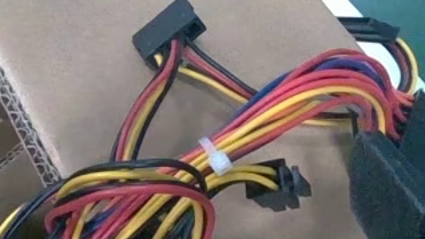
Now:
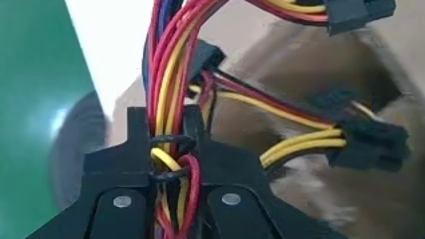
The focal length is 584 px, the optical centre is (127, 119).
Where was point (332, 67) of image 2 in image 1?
out of view
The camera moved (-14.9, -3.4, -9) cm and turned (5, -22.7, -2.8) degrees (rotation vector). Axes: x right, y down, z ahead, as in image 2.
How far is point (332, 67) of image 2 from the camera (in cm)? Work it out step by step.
Same point in image 1: out of view, so can't triangulate
Depth ≈ 44.7 cm
